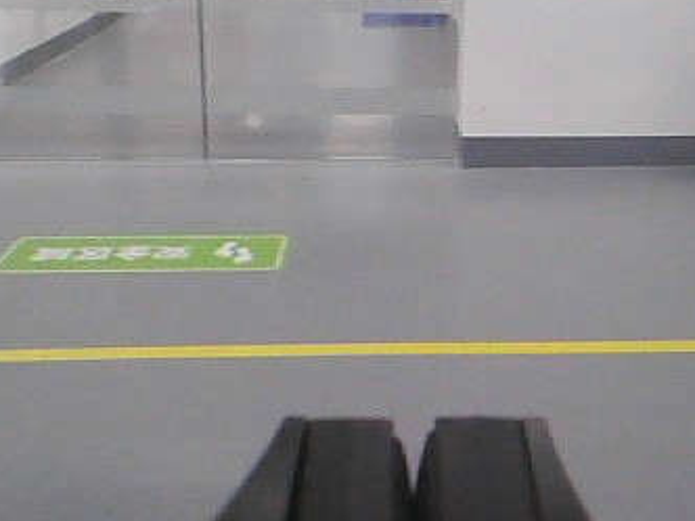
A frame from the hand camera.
Prompt: What distance is pixel (122, 337) from the camera at, in m?
Response: Approximately 2.25 meters.

Prompt: What distance is pixel (536, 329) from the camera at, in m?
Response: Approximately 2.27 meters.

Prompt: What distance is pixel (660, 486) from the camera at, in m?
Response: Approximately 1.72 meters.

Prompt: What distance is pixel (289, 250) from the camera at, in m?
Response: Approximately 2.74 meters.

Prompt: What distance is pixel (620, 402) from the camera at, in m?
Response: Approximately 1.98 meters.

